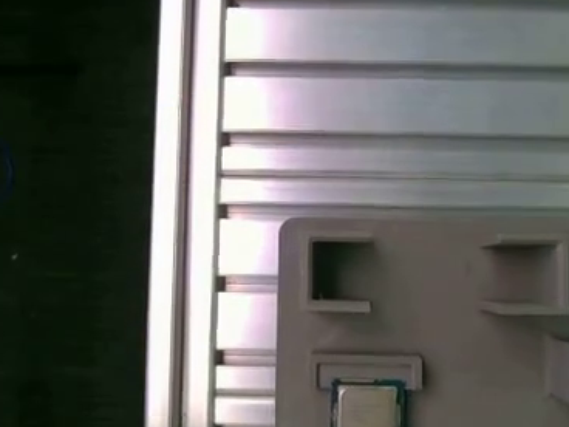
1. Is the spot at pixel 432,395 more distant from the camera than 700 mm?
No.
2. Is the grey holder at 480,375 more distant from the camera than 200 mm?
Yes.
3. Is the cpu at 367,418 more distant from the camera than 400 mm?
No.
